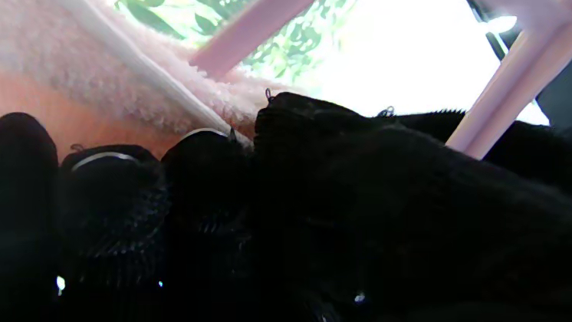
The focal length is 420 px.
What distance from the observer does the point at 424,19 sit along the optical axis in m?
0.853

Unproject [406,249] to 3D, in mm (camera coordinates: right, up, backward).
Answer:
(17, -13, -67)

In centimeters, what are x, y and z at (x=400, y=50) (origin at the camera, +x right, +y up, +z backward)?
(21.5, 21.3, -83.8)

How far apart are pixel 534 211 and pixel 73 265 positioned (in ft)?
0.261

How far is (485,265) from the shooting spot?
0.201 feet

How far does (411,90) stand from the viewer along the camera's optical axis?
2.864 ft

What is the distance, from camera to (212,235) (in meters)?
0.094

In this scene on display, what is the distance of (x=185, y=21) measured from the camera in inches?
23.41

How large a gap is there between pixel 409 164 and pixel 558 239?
0.81 inches

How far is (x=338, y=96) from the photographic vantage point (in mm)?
780

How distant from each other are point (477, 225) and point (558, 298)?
1.2 centimetres

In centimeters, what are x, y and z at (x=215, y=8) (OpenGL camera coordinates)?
(-10.8, 23.3, -62.1)

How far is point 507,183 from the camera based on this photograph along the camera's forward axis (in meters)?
0.064

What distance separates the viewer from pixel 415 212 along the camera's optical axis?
0.067 metres

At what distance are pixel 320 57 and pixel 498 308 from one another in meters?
0.716

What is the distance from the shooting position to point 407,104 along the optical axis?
0.875m

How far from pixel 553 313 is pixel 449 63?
937 mm
